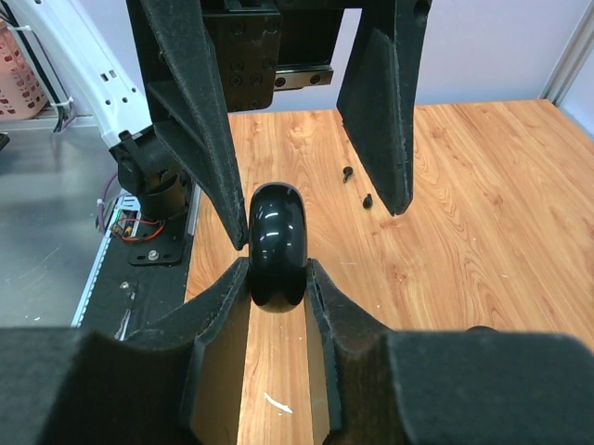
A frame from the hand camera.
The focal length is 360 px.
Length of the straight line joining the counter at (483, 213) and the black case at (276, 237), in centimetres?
50.9 cm
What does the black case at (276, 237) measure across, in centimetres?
2.0 cm
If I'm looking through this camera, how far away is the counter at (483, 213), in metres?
0.538 m
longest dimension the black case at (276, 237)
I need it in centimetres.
4.0 cm
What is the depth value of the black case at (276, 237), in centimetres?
12.0 cm
